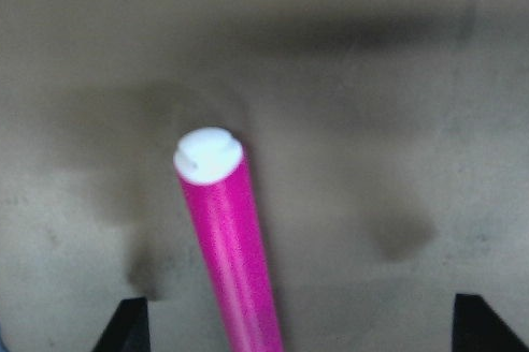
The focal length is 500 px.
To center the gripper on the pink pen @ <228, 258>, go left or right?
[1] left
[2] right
[1] left
